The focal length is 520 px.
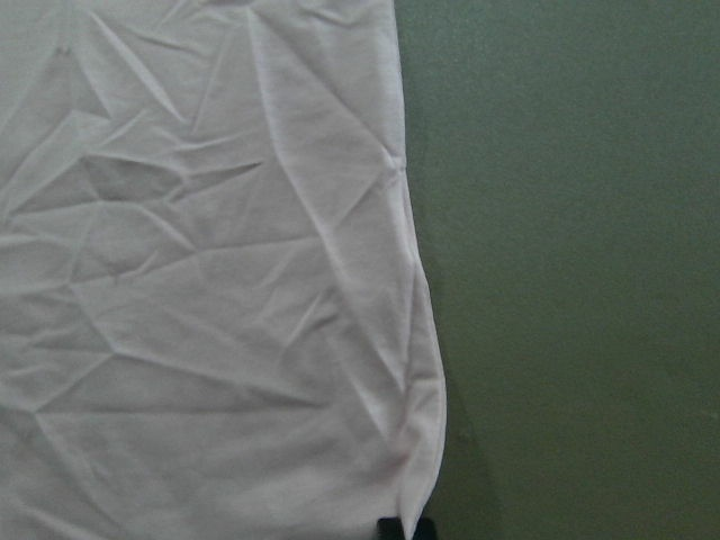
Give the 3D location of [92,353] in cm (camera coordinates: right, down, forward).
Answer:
(-8.7, 2.8, 16.9)

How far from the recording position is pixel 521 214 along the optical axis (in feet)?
0.550

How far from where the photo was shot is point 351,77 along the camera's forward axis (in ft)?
0.578

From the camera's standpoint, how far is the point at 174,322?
16.9cm

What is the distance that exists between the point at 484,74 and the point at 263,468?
0.146m

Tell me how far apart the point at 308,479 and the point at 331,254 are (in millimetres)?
70

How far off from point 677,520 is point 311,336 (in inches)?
4.83

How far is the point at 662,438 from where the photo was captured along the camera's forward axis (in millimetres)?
157

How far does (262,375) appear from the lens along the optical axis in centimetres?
16.5

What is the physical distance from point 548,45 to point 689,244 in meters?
0.079

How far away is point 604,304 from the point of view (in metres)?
0.163

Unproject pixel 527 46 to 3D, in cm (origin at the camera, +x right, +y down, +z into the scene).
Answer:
(5.6, -7.5, 17.5)

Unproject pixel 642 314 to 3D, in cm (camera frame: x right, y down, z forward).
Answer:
(8.8, 1.4, 16.2)

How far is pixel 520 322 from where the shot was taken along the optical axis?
0.163 m

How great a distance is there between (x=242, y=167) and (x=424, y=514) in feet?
0.408

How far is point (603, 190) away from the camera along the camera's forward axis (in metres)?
0.167

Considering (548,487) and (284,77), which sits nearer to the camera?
(548,487)

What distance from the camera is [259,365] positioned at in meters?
0.166

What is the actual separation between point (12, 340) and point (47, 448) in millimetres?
37
